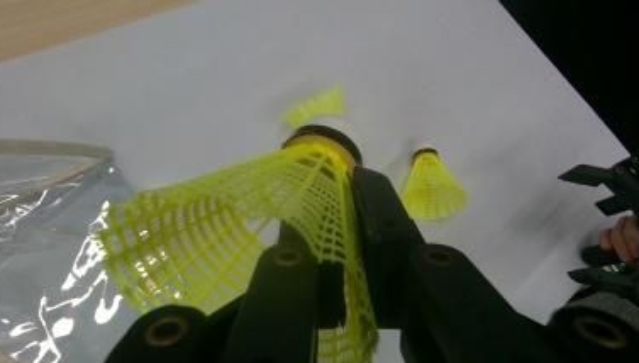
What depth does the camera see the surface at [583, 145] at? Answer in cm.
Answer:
48.5 cm
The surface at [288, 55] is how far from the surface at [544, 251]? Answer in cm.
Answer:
36.4 cm
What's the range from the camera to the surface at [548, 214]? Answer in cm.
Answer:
43.8 cm
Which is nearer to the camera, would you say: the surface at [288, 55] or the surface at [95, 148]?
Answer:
the surface at [95, 148]
